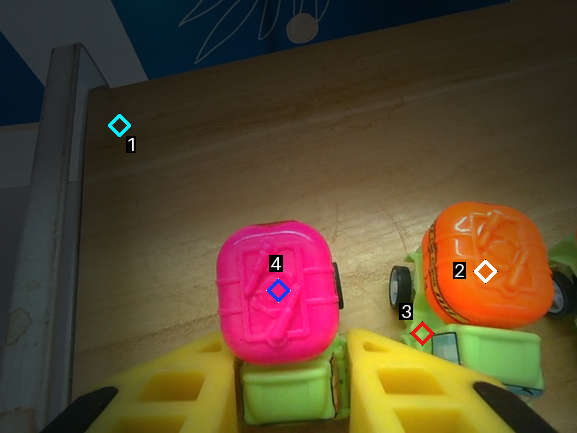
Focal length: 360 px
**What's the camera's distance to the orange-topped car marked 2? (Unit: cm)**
7.7

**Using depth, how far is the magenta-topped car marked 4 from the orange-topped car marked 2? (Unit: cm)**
4.5

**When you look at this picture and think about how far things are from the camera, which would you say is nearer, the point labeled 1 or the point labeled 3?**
point labeled 3

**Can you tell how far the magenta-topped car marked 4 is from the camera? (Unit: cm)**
7.0

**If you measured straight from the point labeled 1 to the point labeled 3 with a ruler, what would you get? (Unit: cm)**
14.7

